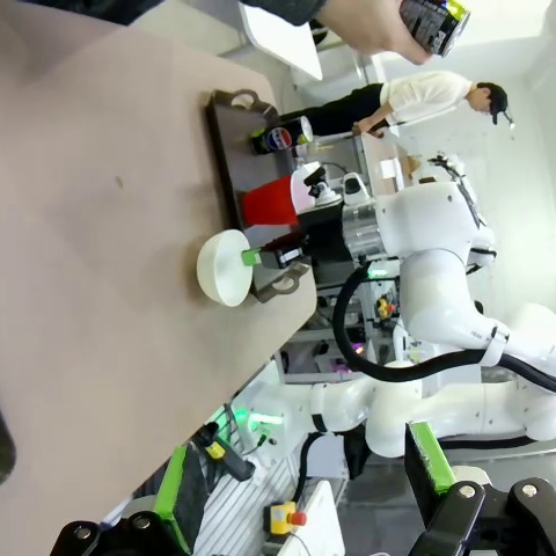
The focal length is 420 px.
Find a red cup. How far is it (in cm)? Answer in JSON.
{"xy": [265, 205], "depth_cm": 72.3}
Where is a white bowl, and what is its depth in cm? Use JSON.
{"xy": [224, 277], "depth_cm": 60.4}
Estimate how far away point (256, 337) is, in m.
0.764
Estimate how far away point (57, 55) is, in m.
0.389
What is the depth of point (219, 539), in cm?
79.4
